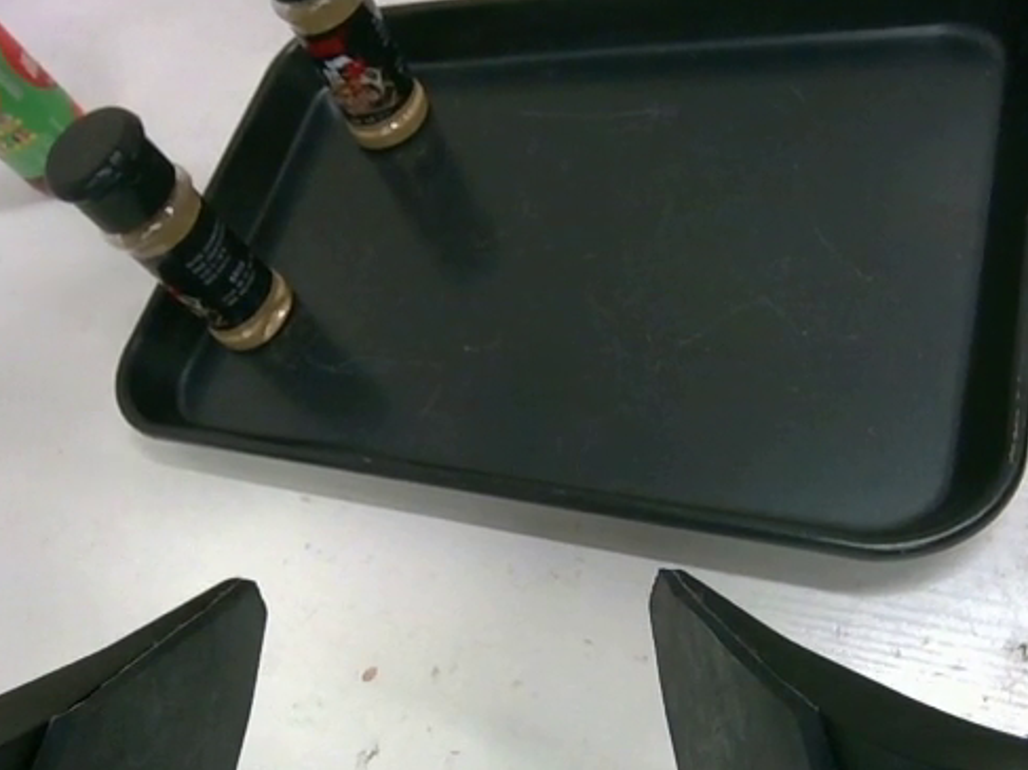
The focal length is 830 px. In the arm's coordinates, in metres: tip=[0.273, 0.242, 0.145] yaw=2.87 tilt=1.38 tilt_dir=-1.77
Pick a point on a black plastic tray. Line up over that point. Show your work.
Black plastic tray: at (697, 266)
Where the gripper would land: (611, 731)
Gap right in the picture ≈ 0.049 m
Gap up in the picture ≈ 0.163 m
Picture right, in the arm's axes = (cos(yaw), sin(yaw)) = (cos(2.87), sin(2.87)) = (-0.963, 0.268)
Picture up, in the arm's axes = (-sin(yaw), cos(yaw)) = (-0.268, -0.963)
Move = gap right × picture right + gap up × picture up = 0.049 × (-0.963, 0.268) + 0.163 × (-0.268, -0.963) = (-0.091, -0.144) m
Goal = tip + move = (0.273, 0.242) + (-0.091, -0.144) = (0.182, 0.098) m
Distance to move = √((-0.091)² + (-0.144)²) = 0.170 m
Lined up before the move (within 0.02 m)? 0.170 ≥ 0.02, so no
